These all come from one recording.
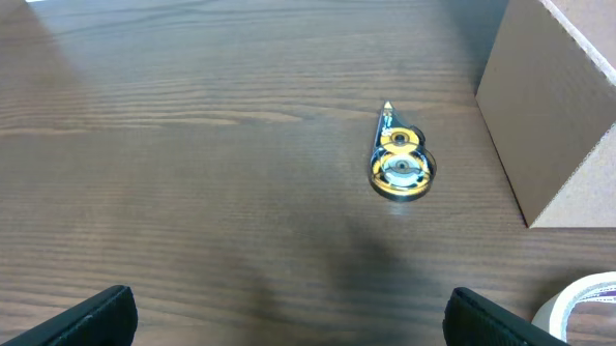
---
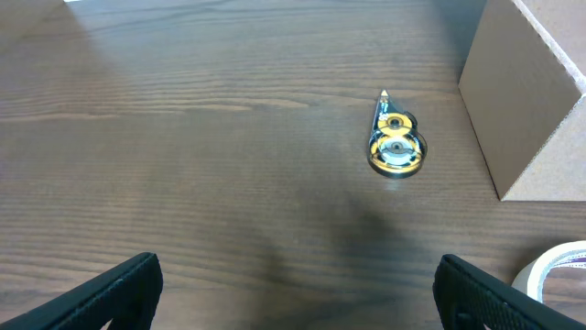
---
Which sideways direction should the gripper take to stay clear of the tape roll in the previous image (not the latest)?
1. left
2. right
1
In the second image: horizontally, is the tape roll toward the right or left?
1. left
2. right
2
